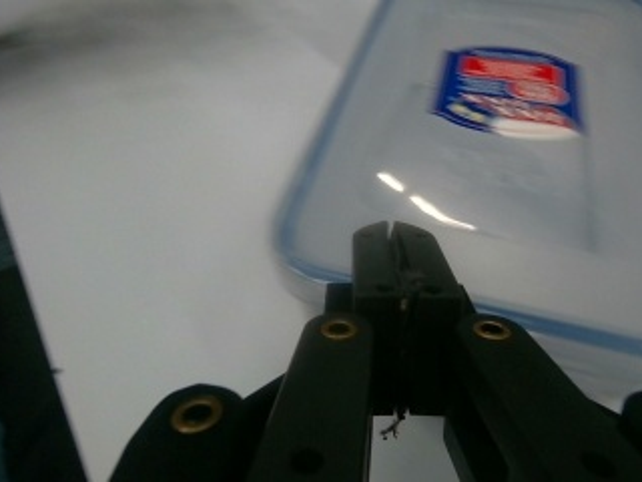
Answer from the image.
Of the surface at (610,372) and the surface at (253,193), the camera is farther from the surface at (253,193).
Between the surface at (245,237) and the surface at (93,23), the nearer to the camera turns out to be the surface at (245,237).
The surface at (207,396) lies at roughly 6.2 cm from the camera.
